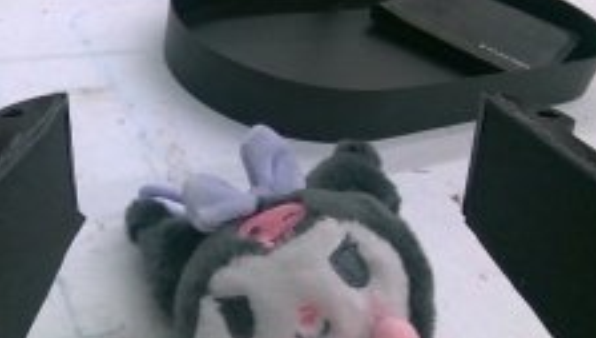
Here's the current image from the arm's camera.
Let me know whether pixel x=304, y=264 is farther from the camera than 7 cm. yes
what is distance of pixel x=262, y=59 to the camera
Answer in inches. It's roughly 12.9 in from the lens.
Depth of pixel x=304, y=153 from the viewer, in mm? 268 mm from the camera.
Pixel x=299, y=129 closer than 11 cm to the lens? no
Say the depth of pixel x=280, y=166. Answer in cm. Looks like 16.5 cm.
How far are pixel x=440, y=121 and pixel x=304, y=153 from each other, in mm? Straight line: 81 mm.
